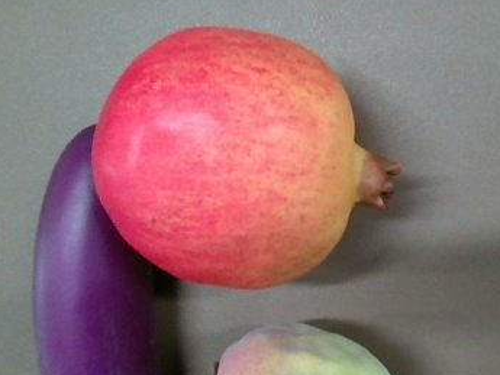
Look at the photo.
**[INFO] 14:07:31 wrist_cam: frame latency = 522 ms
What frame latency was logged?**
522 ms

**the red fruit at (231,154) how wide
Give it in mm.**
approx. 73 mm

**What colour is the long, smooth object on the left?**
Deep purple

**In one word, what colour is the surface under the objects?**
Grey

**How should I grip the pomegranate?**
Grip it gently around its round body, avoiding the pointed crown.

